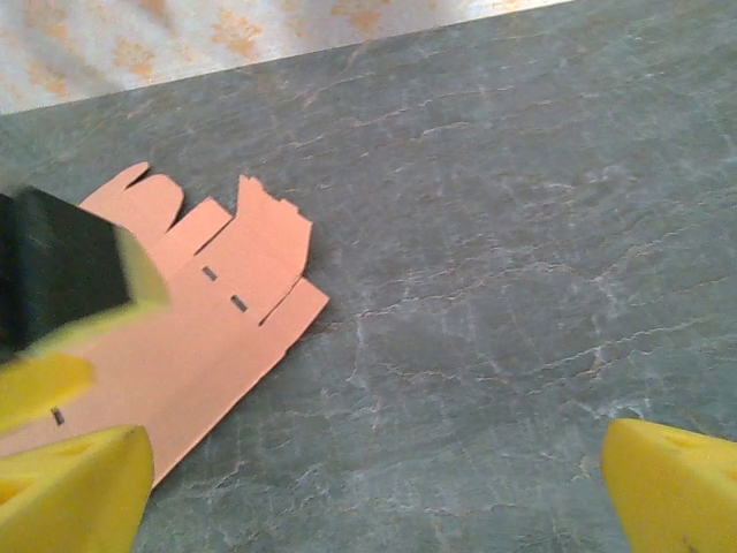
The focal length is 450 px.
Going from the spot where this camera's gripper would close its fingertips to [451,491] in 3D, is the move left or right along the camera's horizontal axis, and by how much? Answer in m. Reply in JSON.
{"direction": "right", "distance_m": 0.039}

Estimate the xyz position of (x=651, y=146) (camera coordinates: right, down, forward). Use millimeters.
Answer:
(186, -84, 298)

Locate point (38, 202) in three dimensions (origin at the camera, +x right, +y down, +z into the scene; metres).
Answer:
(-0.125, -0.026, 0.166)

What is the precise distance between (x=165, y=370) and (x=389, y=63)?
13.25 inches

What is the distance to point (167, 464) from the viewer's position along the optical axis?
274 mm

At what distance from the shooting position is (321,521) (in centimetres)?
23.3

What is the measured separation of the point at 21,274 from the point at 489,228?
24.9 centimetres

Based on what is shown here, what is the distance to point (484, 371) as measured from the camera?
9.86 inches

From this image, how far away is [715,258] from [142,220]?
434mm

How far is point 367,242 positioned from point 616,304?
0.534ft

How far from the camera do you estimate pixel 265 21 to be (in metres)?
0.467

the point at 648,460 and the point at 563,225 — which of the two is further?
the point at 563,225

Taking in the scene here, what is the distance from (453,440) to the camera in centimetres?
23.6

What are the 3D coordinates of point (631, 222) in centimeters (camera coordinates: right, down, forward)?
(15.8, -3.0, 27.3)

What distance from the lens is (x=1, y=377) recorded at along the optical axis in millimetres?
200

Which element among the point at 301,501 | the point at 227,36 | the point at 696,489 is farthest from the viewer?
the point at 227,36

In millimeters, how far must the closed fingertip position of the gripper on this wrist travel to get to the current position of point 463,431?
159

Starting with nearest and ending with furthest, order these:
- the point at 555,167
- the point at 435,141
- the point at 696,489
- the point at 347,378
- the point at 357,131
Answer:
the point at 696,489
the point at 347,378
the point at 555,167
the point at 435,141
the point at 357,131

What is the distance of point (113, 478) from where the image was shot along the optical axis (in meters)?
0.081

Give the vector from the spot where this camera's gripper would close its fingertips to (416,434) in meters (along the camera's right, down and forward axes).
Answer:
(0.023, 0.052, 0.149)

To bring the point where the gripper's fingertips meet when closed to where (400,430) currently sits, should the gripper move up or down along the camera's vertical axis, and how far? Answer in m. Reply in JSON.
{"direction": "down", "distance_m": 0.051}

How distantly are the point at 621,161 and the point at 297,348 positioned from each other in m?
0.248

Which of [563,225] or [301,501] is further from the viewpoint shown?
[563,225]

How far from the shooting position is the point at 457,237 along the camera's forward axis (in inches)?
11.93

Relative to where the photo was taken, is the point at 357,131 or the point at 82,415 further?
the point at 357,131

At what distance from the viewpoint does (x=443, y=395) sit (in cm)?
25.0

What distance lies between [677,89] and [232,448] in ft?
1.266
